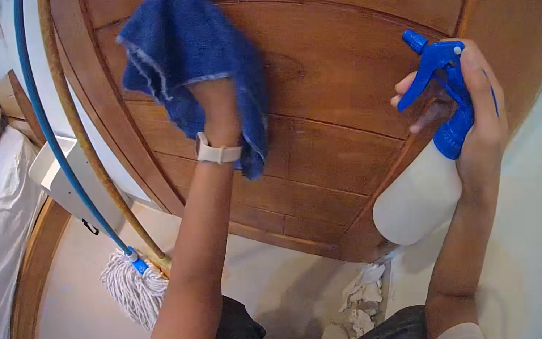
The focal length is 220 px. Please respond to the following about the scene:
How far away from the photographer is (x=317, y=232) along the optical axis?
22.97 inches

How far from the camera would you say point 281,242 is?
69.4 centimetres

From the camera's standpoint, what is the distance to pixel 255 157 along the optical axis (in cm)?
28.8

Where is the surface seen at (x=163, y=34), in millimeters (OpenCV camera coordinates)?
(-111, -139, 180)

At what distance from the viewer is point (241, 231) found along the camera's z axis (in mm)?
685

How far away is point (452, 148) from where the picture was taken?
5.58 inches

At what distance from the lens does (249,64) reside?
0.695ft

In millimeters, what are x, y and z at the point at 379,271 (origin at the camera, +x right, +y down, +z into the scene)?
(365, 344, 637)

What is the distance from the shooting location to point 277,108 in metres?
0.28

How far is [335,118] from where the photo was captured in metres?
0.27

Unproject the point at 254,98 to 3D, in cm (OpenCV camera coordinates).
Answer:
(-1.8, -7.7, 23.4)

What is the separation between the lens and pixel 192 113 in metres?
0.32
